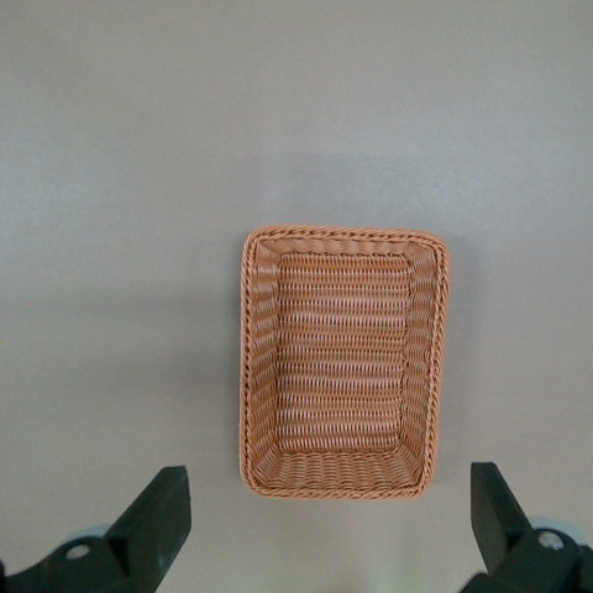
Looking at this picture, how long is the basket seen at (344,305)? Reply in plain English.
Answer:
34.0 cm.
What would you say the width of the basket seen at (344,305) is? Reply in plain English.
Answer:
24.0 cm wide.
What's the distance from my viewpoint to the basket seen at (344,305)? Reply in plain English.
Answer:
Looks like 62.6 cm.
